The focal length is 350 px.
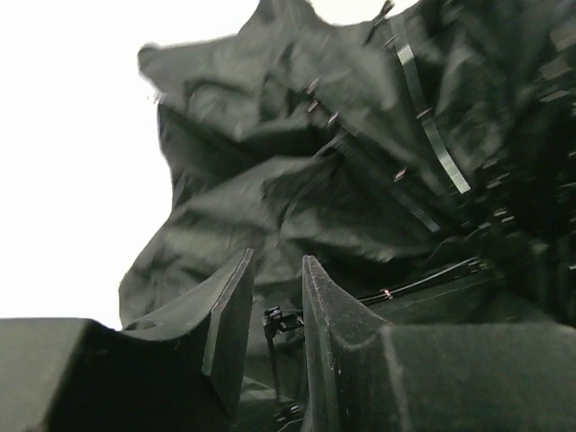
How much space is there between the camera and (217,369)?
8.1cm

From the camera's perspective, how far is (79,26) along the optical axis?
39.8 centimetres

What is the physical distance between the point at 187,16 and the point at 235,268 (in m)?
0.487

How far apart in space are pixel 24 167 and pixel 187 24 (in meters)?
0.283

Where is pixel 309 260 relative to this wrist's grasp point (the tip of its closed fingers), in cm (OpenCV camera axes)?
(1.3, -0.4, -1.7)

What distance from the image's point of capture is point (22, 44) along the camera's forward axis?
368mm

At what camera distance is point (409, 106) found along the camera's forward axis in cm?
22.4

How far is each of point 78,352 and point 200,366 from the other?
0.036 meters

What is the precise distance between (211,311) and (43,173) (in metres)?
0.469

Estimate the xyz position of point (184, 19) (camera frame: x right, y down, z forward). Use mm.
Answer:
(-146, -279, 484)

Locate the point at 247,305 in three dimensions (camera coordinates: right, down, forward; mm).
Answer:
(-16, 32, 134)

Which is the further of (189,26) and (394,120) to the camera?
(189,26)

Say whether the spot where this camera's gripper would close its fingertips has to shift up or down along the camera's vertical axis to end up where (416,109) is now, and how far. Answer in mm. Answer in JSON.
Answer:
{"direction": "up", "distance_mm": 90}

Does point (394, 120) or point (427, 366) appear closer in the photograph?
point (427, 366)

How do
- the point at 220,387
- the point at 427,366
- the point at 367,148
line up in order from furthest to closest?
the point at 367,148 → the point at 220,387 → the point at 427,366

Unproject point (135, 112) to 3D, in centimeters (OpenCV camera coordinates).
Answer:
(-21.9, -15.2, 49.5)

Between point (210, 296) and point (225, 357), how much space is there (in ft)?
0.053

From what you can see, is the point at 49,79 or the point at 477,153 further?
the point at 49,79

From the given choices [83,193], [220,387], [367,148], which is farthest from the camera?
[83,193]

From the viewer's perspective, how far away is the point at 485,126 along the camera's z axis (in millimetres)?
220

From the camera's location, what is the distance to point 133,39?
0.447 m

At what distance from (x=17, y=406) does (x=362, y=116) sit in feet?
0.724

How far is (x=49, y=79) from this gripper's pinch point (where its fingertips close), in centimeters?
41.0

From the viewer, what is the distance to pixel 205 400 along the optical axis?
0.072 meters

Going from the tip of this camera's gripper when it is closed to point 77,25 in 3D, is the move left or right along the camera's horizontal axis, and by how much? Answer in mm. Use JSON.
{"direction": "left", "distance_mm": 235}

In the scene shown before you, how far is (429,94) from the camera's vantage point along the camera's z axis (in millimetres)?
225

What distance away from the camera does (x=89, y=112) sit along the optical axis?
1.477 ft
